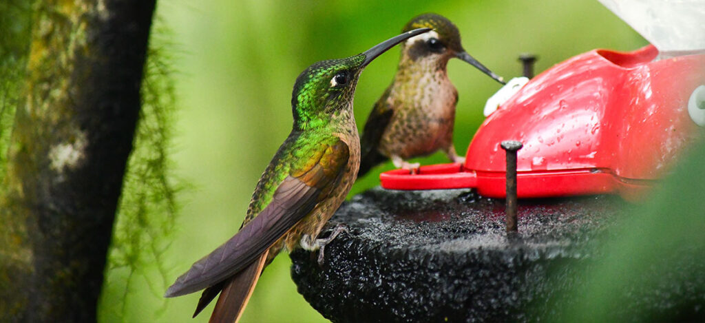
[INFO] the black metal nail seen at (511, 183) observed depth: 0.309 m
